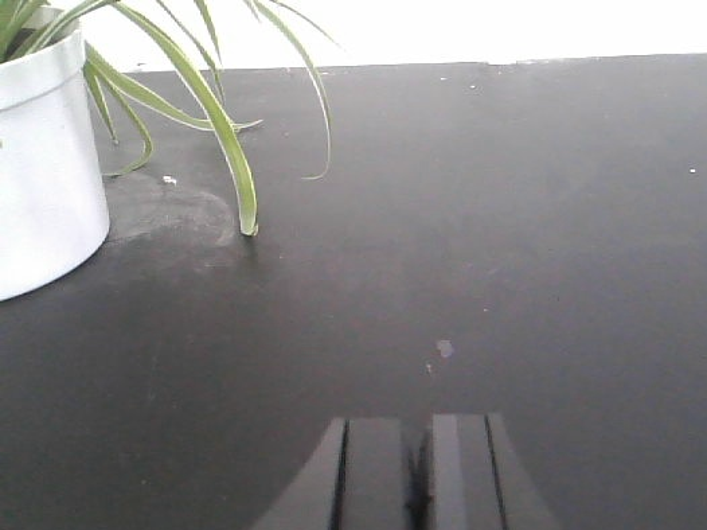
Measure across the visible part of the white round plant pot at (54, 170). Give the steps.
Real size ≈ 13.5 cm
Edge pixels: (54, 45), (54, 279)
Apparent size = 279 - 45 = 234 px
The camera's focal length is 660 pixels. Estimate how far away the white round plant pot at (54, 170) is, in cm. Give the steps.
Distance from the camera = focal length * real size / apparent size = 660 * 13.5 / 234 = 38.1 cm
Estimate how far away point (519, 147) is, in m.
0.55
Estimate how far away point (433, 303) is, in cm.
37.4
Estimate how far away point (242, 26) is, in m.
0.72
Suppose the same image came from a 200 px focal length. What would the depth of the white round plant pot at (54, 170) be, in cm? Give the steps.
Distance from the camera = focal length * real size / apparent size = 200 * 13.5 / 234 = 11.5 cm
